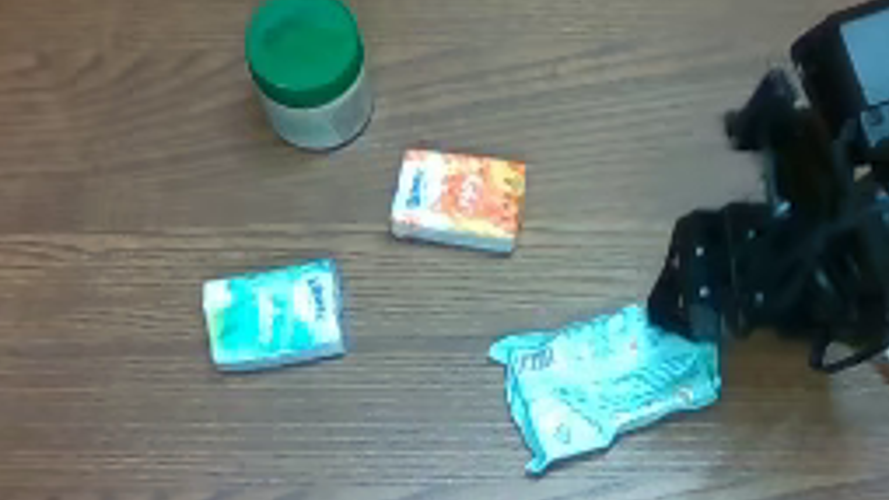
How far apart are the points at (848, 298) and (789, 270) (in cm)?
3.4
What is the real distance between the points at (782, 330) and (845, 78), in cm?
13.3
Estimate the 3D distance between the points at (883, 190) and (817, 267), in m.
0.121
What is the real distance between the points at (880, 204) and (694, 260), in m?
0.167
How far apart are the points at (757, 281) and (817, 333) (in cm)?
4.4
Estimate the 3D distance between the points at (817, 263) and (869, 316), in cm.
6.6
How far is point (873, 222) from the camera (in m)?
0.658
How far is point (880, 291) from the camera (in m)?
0.748
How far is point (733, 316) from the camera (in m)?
0.782
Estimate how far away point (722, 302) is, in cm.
79.8
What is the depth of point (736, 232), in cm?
78.9
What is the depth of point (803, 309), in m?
0.787
